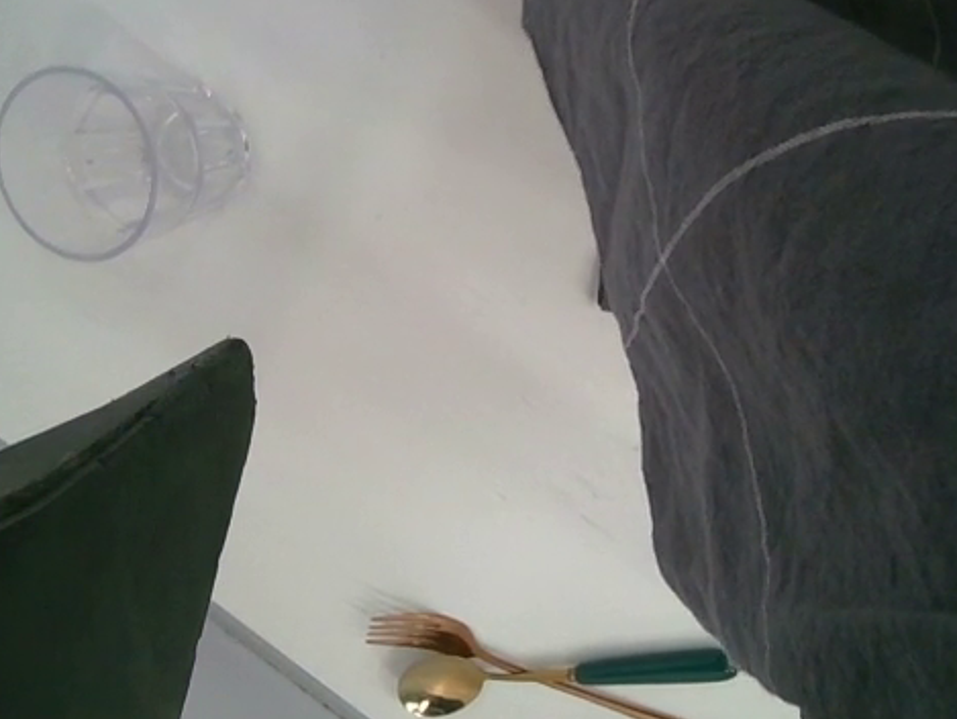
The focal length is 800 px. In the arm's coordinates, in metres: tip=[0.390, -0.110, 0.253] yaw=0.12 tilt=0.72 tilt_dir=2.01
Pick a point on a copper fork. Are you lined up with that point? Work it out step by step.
Copper fork: pixel (413, 630)
Going straight down, the gripper lands at: (627, 202)
Gap right in the picture ≈ -0.114 m
Gap up in the picture ≈ -0.249 m
Picture right, in the arm's axes = (cos(yaw), sin(yaw)) = (cos(0.12), sin(0.12)) = (0.993, 0.120)
Picture up, in the arm's axes = (-sin(yaw), cos(yaw)) = (-0.120, 0.993)
Move = gap right × picture right + gap up × picture up = -0.114 × (0.993, 0.120) + (-0.249) × (-0.120, 0.993) = (-0.083, -0.261) m
New position = tip + move = (0.390, -0.110) + (-0.083, -0.261) = (0.307, -0.371) m
Length of the move = √((-0.083)² + (-0.261)²) = 0.274 m
Lined up (within 0.02 m)? 0.274 ≥ 0.02, so no
